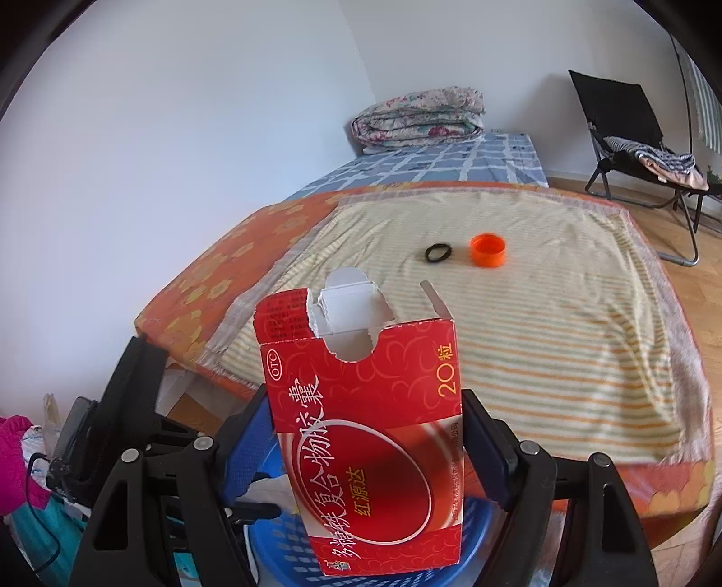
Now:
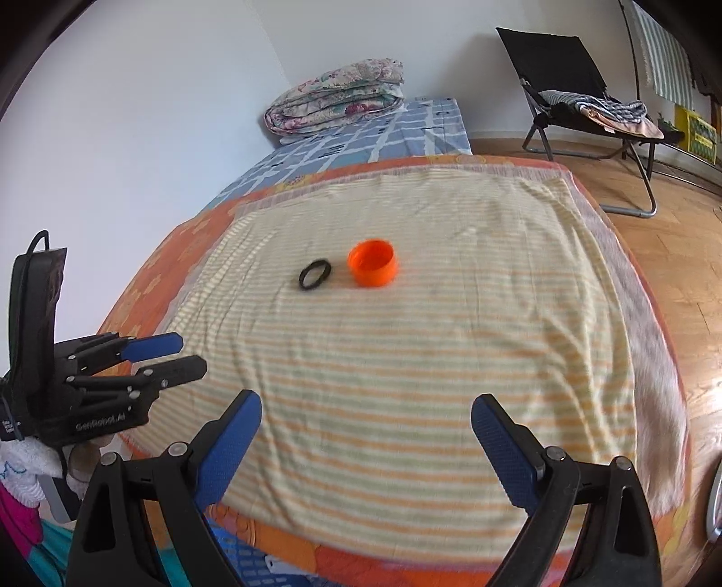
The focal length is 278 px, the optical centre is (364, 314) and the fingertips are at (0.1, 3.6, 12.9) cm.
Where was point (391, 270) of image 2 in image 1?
[502, 257]
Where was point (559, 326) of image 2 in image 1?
[618, 309]
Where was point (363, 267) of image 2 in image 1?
[482, 251]
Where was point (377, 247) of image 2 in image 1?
[493, 239]
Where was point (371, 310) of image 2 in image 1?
[487, 282]
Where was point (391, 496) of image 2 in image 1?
[510, 407]
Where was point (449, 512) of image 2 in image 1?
[554, 421]
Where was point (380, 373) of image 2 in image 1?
[500, 321]
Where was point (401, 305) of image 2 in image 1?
[510, 281]
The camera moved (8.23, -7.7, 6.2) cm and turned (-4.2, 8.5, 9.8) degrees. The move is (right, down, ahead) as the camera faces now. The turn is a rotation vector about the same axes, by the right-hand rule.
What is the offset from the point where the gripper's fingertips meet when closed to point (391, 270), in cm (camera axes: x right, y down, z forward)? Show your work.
Same point in image 1: (502, 257)
Lens distortion: too large to triangulate
Depth by eye ≈ 26.1 cm
Right of the camera = (x - centre x) · depth / focal length = (391 - 364) · 26.1 / 278 = 2.5 cm
Down from the camera = (y - centre y) · depth / focal length = (270 - 314) · 26.1 / 278 = -4.1 cm
From the fingertips = (right, down, depth) - fingertips = (2.5, -4.1, 26.1) - (0.1, 3.6, 12.9) = (2.4, -7.7, 13.2) cm
Is that point where the fingertips would close? no
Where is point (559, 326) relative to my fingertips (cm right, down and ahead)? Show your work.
Same point in image 1: (618, 309)
Lens distortion: too large to triangulate
Depth by eye ≈ 18.6 cm
Right of the camera ≈ 16.0 cm
Down from the camera ≈ 1.0 cm
From the fingertips = (right, down, depth) - fingertips = (16.0, 1.0, 18.6) - (0.1, 3.6, 12.9) = (15.9, -2.6, 5.7) cm
Is that point where the fingertips would close? no
